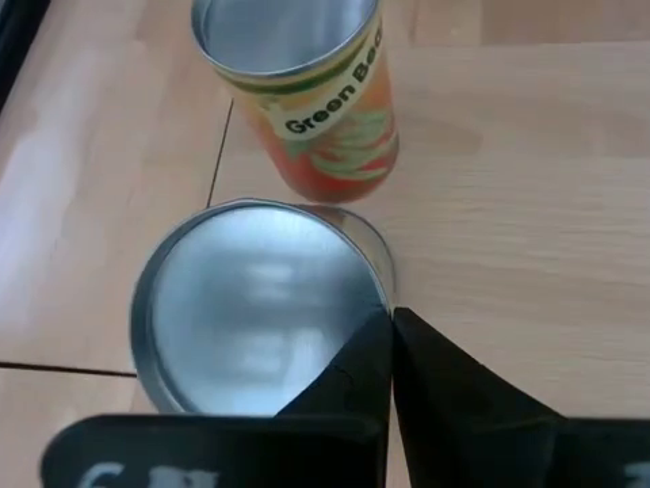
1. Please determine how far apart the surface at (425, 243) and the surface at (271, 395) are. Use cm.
about 12.4 cm
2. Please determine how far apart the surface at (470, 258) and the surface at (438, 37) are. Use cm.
about 18.4 cm
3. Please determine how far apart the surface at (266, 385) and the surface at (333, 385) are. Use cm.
about 5.4 cm
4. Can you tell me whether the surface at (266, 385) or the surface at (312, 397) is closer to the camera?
the surface at (312, 397)
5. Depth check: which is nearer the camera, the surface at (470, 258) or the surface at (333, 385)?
the surface at (333, 385)
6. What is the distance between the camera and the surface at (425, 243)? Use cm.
about 21.3 cm
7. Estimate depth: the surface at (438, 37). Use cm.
about 30.7 cm
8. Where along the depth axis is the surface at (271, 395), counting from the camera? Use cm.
about 11.5 cm
